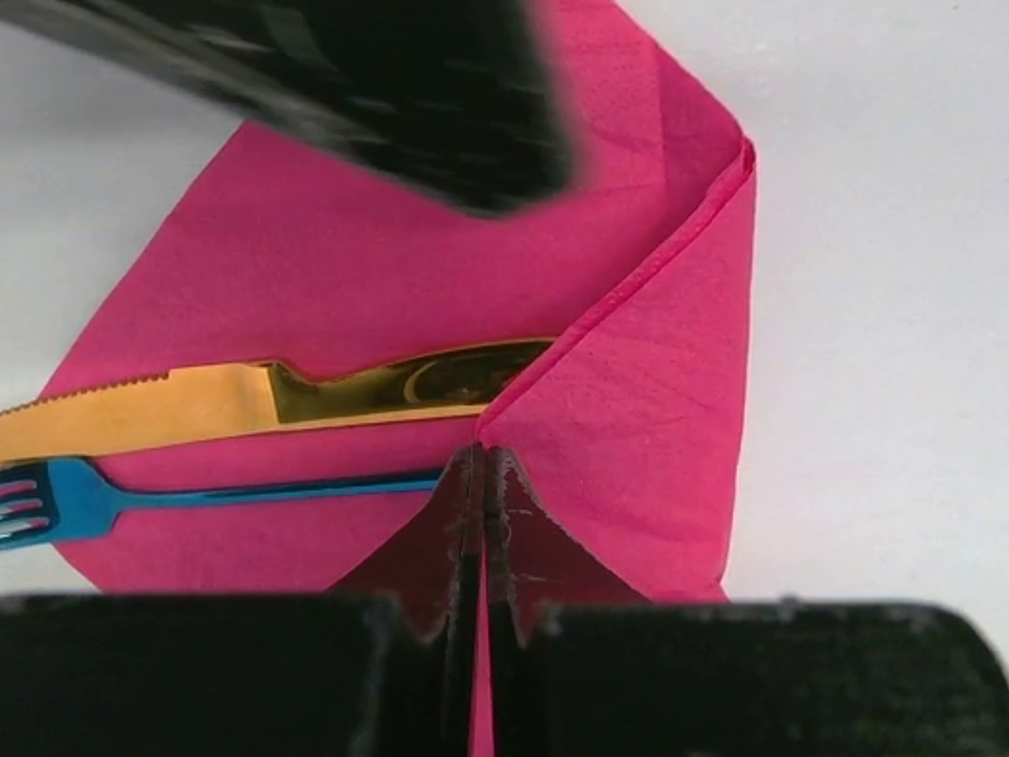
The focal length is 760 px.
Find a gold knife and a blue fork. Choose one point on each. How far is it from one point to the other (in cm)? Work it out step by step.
Gold knife: pixel (236, 398), depth ≈ 19.3 cm
Blue fork: pixel (101, 495), depth ≈ 20.4 cm
Gap in the image plane ≈ 4.9 cm
Depth gap = 20.4 − 19.3 = 1.1 cm
Straight-line distance = √(gap in the image plane² + depth gap²) = √(4.9² + 1.1²) = 5.0 cm
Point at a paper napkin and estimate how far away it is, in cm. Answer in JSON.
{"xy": [641, 373], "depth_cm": 17.6}
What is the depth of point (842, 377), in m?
0.177
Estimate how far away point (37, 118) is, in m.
0.193
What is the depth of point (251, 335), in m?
0.192
